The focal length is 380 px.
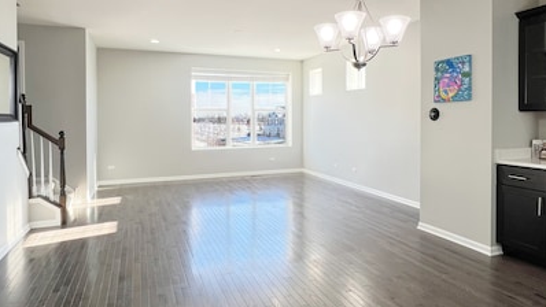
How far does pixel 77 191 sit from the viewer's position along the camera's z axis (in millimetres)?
6097

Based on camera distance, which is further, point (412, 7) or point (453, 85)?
point (412, 7)

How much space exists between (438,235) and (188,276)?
287 centimetres

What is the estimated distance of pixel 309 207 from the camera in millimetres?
5921

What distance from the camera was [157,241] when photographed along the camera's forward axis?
14.4 ft

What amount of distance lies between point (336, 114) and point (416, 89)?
2428mm

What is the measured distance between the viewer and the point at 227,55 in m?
8.54

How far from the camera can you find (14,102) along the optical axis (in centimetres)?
419

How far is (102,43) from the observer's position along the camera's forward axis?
7.24 m

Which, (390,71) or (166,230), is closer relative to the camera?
(166,230)

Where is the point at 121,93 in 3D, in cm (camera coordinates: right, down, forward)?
(-318, -127, 788)

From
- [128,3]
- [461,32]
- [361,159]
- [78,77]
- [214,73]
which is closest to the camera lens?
[461,32]

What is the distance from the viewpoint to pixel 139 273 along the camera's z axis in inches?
139

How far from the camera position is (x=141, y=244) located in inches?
169

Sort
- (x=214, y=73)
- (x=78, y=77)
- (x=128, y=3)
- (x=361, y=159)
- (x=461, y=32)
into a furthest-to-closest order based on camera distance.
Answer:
(x=214, y=73) → (x=361, y=159) → (x=78, y=77) → (x=128, y=3) → (x=461, y=32)

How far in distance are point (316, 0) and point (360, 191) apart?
12.5 feet

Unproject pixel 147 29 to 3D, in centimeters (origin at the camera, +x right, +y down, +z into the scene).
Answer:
(-205, -204, 606)

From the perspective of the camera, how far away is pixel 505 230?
377cm

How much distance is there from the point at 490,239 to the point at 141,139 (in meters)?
6.71

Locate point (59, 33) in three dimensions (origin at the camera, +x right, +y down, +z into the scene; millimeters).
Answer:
(-3365, -1906, 5876)

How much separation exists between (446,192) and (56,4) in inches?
209

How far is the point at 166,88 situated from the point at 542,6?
22.4 ft

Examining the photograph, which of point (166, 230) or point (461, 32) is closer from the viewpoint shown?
point (461, 32)
